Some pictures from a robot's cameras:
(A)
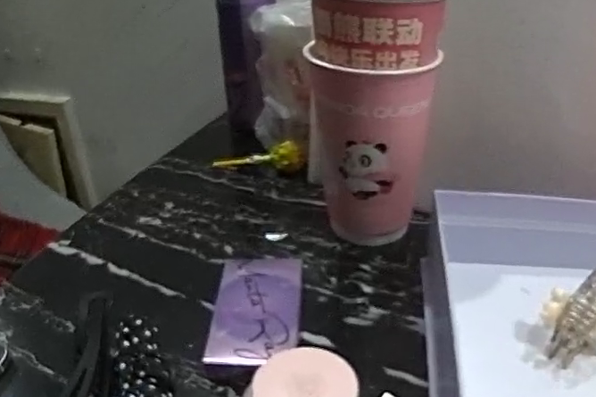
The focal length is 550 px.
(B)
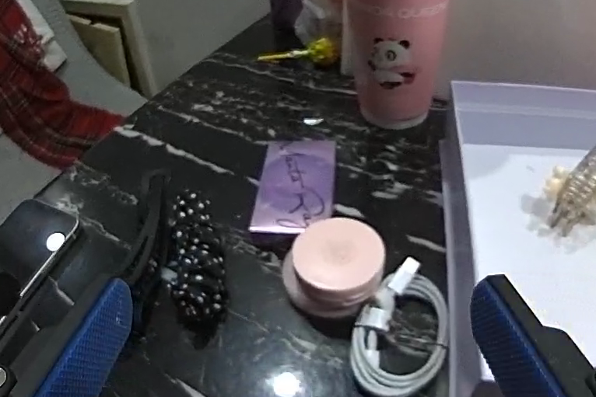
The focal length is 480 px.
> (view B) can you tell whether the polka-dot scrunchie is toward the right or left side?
left
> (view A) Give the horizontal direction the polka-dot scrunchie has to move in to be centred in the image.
right
